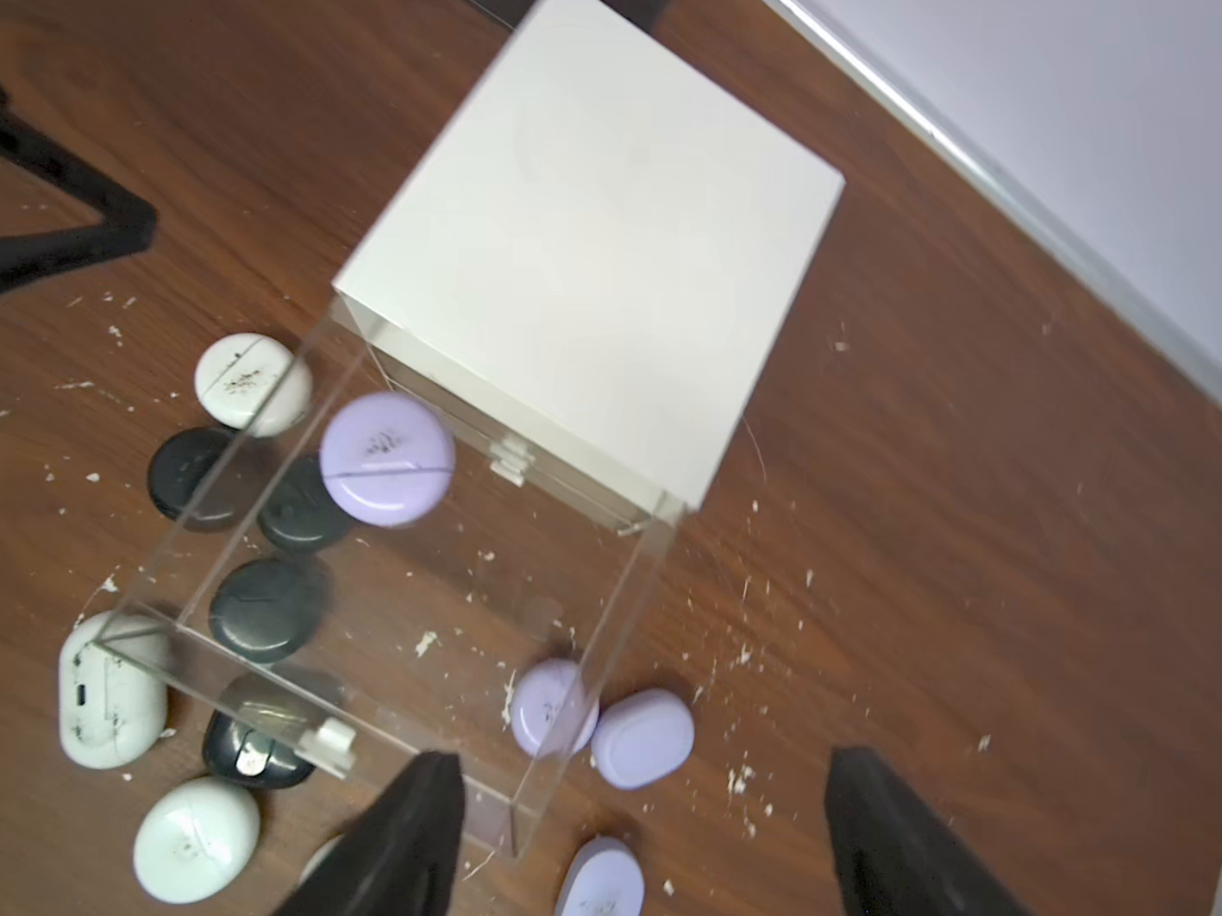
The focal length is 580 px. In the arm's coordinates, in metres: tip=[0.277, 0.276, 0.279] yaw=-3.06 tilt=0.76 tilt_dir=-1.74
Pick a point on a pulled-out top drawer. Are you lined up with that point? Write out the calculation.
Pulled-out top drawer: pixel (618, 624)
Where the gripper would land if lowered straight down: (520, 670)
Offset right in the picture ≈ 0.058 m
Offset up in the picture ≈ 0.026 m
Picture right, in the arm's axes = (cos(yaw), sin(yaw)) = (cos(-3.06), sin(-3.06)) = (-0.997, -0.082)
Picture up, in the arm's axes = (-sin(yaw), cos(yaw)) = (0.082, -0.997)
Move = offset right * picture right + offset up * picture up = 0.058 * (-0.997, -0.082) + 0.026 * (0.082, -0.997) = (-0.056, -0.031) m
Target = tip + move = (0.277, 0.276) + (-0.056, -0.031) = (0.221, 0.245) m
Distance to move = sqrt((-0.056)^2 + (-0.031)^2) = 0.064 m
Lined up (within 0.02 m)? 0.064 >= 0.02, so no
